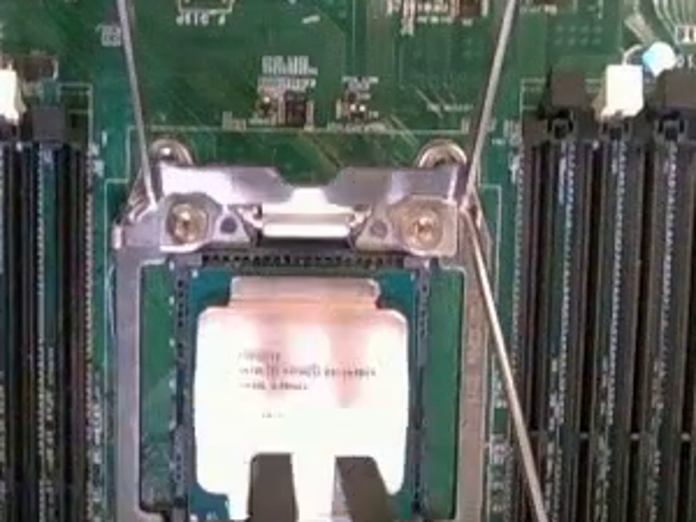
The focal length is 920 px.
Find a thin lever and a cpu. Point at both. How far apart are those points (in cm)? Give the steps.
Thin lever: at (509, 388), depth ≈ 18.7 cm
Cpu: at (298, 383), depth ≈ 18.4 cm
Difference across the image ≈ 4.4 cm
Depth difference = 18.7 − 18.4 = 0.3 cm
Distance = √(difference across the image² + depth difference²) = √(4.4² + 0.3²) = 4.4 cm
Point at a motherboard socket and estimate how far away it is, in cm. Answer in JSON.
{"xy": [158, 388], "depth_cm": 19.1}
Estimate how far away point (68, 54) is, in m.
0.19
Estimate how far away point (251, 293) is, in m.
0.18
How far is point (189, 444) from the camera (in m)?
0.19
